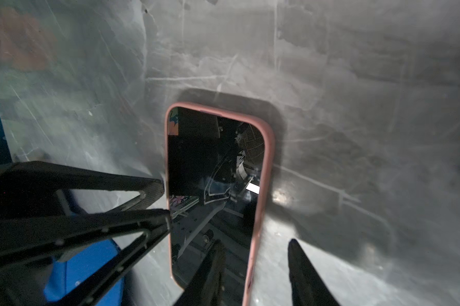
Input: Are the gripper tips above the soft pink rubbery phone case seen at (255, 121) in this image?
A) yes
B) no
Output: B
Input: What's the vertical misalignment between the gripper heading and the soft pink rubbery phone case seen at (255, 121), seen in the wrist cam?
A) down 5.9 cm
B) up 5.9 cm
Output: B
